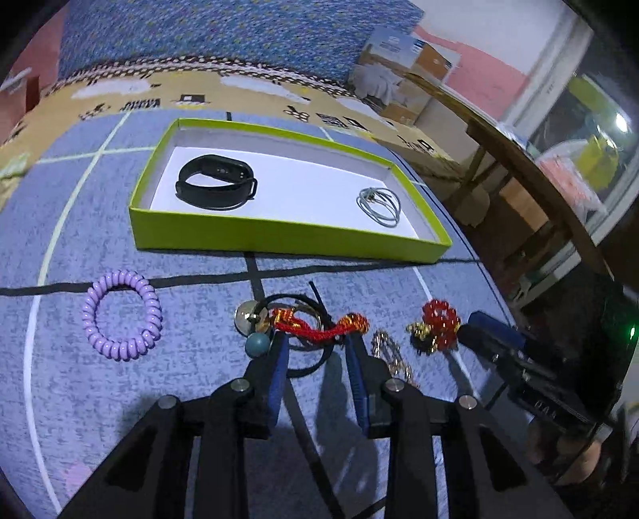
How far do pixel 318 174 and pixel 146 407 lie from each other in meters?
0.263

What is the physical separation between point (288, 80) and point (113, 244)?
3.865ft

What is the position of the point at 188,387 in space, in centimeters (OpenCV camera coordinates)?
(-6.3, 5.6, 10.0)

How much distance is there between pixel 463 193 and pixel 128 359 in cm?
97.9

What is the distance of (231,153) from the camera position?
0.745 feet

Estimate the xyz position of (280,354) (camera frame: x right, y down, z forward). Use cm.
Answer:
(-1.5, 3.4, 9.9)

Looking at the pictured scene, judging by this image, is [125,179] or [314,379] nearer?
[314,379]

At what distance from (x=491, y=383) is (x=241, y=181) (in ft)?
0.988

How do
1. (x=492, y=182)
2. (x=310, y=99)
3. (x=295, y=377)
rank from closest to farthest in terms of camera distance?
(x=295, y=377), (x=310, y=99), (x=492, y=182)

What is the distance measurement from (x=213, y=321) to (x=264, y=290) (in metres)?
0.038

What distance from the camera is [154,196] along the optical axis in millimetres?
157

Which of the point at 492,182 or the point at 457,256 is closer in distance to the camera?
the point at 457,256

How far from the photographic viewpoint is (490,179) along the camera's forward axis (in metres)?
0.949

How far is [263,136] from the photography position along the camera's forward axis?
0.760 feet

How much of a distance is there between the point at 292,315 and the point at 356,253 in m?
0.083

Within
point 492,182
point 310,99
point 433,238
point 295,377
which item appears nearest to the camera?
point 295,377

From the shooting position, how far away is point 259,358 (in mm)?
95

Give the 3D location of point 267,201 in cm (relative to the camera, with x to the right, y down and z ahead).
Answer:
(-4.1, -6.2, 20.0)

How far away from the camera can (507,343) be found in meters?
0.135

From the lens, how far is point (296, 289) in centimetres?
16.0

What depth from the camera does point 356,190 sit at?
27.3 cm

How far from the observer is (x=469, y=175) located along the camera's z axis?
686mm

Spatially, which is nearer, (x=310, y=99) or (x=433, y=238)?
(x=433, y=238)
